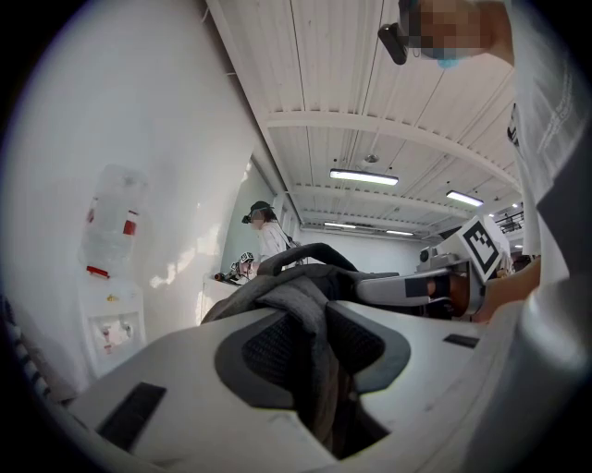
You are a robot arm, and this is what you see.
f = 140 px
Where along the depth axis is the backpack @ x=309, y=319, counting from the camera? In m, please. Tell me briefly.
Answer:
About 0.09 m from the camera.
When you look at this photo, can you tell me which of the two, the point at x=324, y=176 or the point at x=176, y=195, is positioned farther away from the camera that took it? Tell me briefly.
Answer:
My answer is the point at x=324, y=176.
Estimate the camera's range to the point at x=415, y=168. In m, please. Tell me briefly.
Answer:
Its depth is about 1.93 m.
